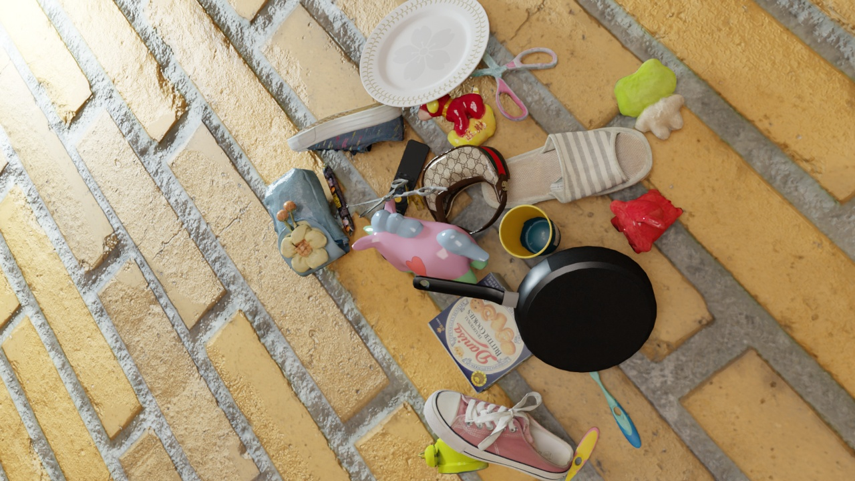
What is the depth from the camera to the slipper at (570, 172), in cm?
96.7
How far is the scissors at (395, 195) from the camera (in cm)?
100.6
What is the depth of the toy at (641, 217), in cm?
87.8
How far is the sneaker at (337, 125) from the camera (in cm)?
111.9
